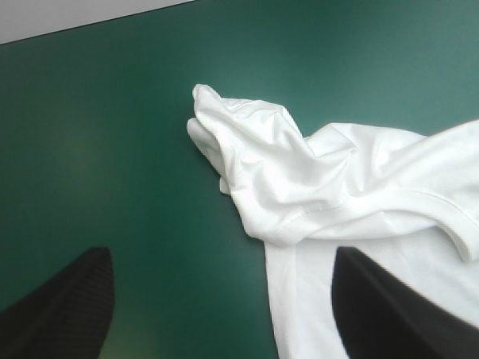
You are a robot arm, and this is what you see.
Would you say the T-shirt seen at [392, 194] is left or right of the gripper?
right
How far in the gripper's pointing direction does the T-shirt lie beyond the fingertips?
approx. 23.9 cm
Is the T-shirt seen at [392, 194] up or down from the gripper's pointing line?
down
